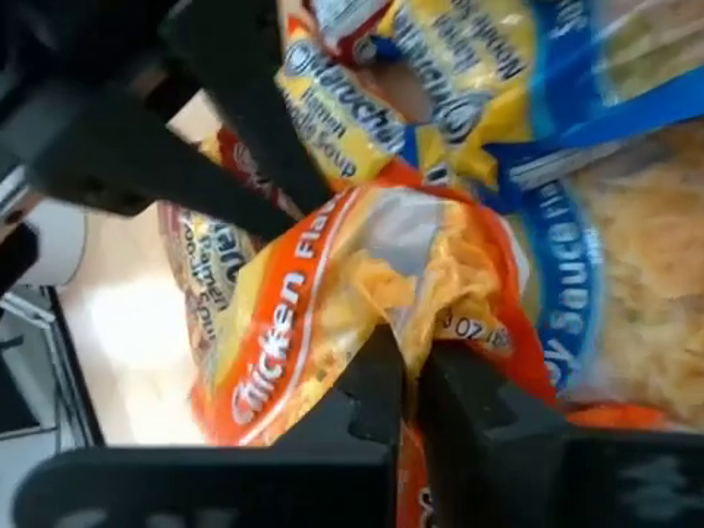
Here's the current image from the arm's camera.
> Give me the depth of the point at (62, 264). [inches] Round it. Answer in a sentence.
The point at (62, 264) sits 17 in from the camera.
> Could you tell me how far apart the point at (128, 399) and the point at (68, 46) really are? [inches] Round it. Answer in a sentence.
The point at (128, 399) and the point at (68, 46) sit about 13 in from each other.
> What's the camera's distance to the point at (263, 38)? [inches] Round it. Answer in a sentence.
The point at (263, 38) lies at roughly 5 in from the camera.
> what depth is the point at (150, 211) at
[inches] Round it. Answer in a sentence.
The point at (150, 211) lies at roughly 15 in from the camera.
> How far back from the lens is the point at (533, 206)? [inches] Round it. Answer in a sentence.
Relative to the camera, the point at (533, 206) sits at a depth of 6 in.
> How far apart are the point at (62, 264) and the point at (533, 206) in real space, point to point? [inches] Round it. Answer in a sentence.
The 3D distance between the point at (62, 264) and the point at (533, 206) comes to 17 in.
